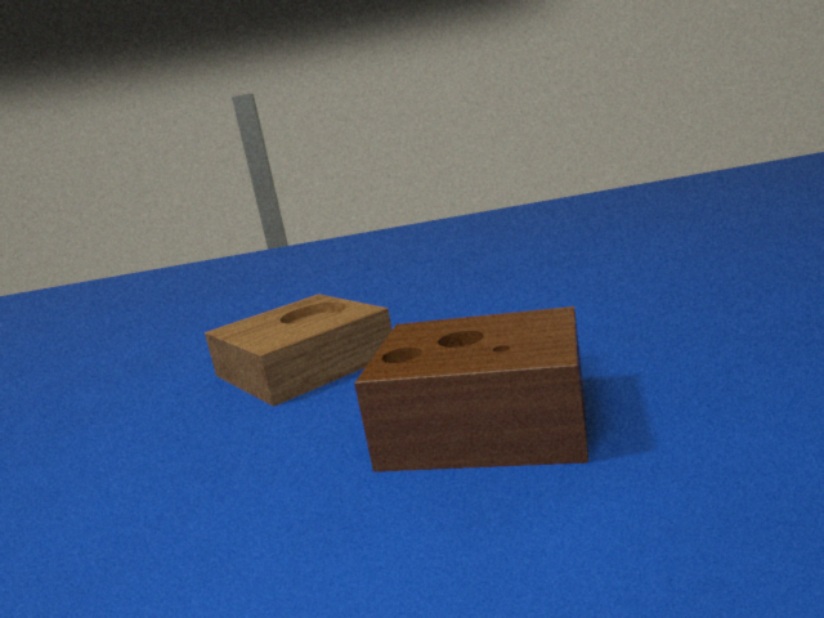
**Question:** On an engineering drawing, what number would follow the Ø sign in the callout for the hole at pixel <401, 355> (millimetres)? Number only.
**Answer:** 19

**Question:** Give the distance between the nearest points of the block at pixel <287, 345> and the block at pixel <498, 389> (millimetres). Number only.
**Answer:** 65

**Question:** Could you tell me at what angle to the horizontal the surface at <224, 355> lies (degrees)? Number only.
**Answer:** 90

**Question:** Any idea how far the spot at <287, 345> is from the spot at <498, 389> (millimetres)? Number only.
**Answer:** 162

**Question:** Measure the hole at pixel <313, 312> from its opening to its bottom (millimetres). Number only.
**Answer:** 7

